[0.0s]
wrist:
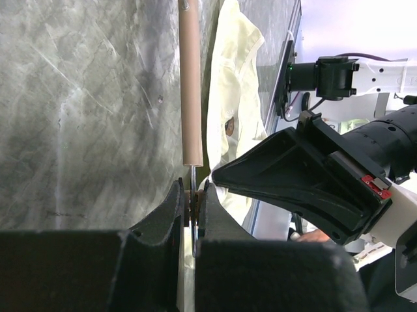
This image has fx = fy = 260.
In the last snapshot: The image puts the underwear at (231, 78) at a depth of 290 mm.
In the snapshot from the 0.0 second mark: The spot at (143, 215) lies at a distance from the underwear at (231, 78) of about 184 mm.
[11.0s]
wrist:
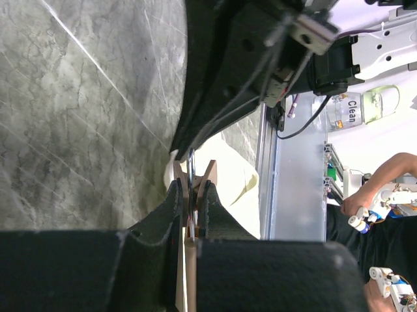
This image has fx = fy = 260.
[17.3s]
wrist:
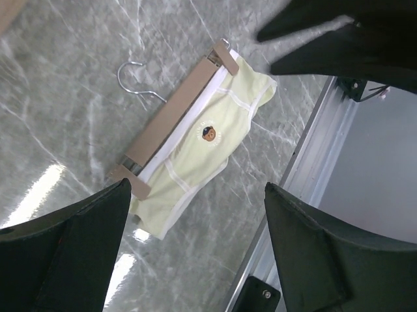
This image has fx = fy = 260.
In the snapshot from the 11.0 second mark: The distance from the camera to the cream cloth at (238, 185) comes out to 369 mm.
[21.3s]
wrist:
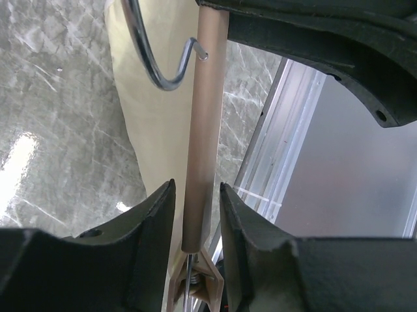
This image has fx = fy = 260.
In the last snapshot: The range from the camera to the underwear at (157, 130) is 303 mm.
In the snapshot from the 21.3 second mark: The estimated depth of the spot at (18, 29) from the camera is 244 mm.
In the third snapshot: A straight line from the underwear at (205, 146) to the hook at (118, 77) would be 152 mm long.
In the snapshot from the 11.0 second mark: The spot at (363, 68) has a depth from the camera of 385 mm.
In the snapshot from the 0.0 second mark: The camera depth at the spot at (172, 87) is 207 mm.
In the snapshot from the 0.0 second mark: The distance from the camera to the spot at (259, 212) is 483 mm.
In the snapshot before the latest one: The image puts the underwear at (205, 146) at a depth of 377 mm.
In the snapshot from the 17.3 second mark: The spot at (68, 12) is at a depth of 320 mm.
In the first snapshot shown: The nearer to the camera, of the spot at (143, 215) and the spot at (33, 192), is the spot at (33, 192).
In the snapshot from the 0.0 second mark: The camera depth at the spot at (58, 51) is 121 mm.
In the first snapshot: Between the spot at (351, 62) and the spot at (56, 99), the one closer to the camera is the spot at (56, 99).
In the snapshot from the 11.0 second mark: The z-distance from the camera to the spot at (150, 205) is 236 mm.
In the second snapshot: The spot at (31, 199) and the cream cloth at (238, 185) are 263 mm apart.
